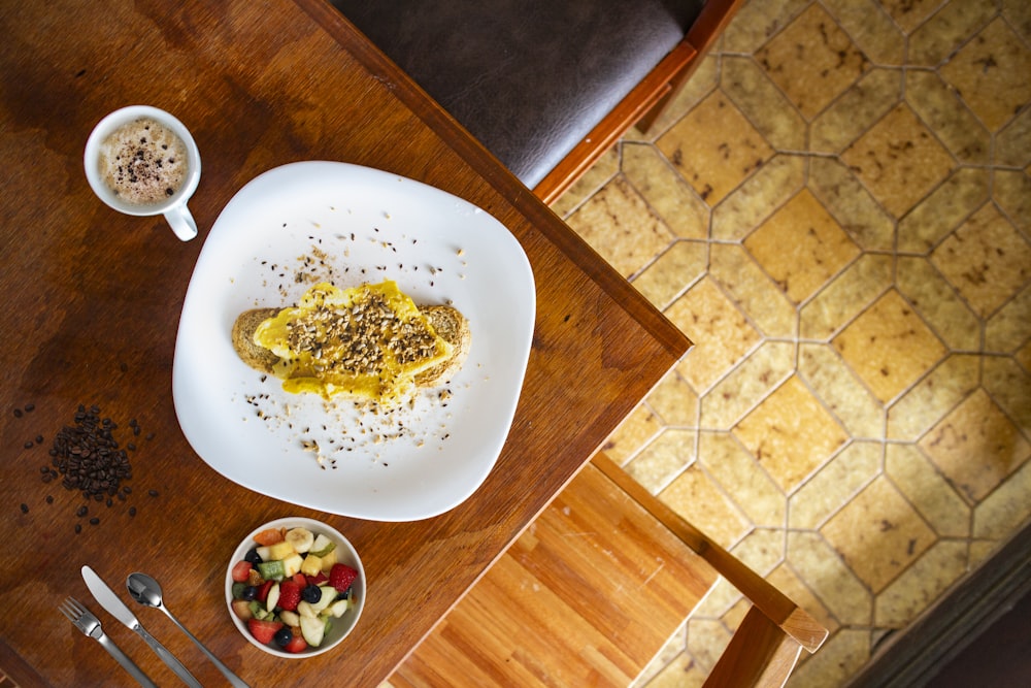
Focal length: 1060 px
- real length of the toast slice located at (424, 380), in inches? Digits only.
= 7.1
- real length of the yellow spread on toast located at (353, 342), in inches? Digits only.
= 5.8
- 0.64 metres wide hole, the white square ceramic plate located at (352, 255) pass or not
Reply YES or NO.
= YES
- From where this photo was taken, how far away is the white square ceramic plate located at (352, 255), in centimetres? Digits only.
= 81.5
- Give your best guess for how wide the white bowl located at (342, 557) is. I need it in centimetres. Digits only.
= 10.6
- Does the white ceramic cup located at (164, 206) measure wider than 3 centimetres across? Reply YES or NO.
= YES
